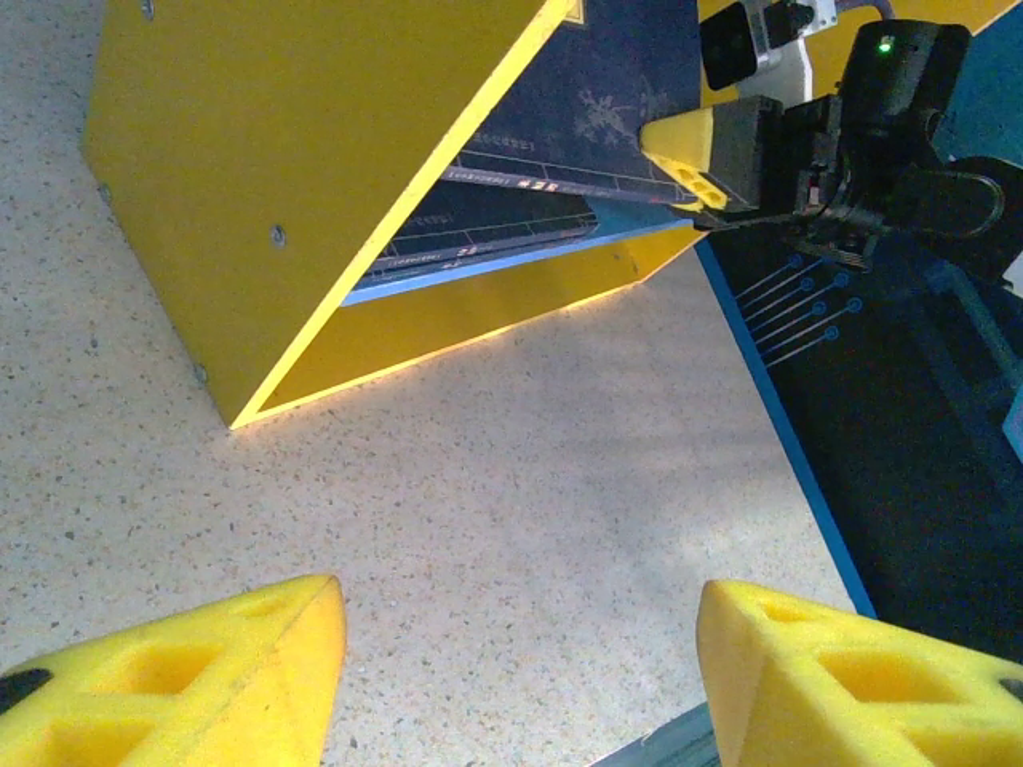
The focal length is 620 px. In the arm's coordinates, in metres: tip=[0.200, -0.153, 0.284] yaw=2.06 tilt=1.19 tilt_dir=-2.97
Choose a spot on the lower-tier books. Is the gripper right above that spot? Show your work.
Lower-tier books: at (536, 184)
Where the gripper would land: (139, 736)
Error right in the picture ~ 0.062 m
Error up in the picture ~ 0.219 m
Picture right, in the arm's axes = (cos(yaw), sin(yaw)) = (cos(2.06), sin(2.06)) = (-0.470, 0.883)
Picture up, in the arm's axes = (-sin(yaw), cos(yaw)) = (-0.883, -0.470)
Move = error right * picture right + error up * picture up = 0.062 * (-0.470, 0.883) + 0.219 * (-0.883, -0.470) = (-0.223, -0.048) m
Target = tip + move = (0.200, -0.153) + (-0.223, -0.048) = (-0.023, -0.201) m
Distance to move = sqrt((-0.223)**2 + (-0.048)**2) = 0.228 m
Lined up (within 0.02 m)? 0.228 >= 0.02, so no
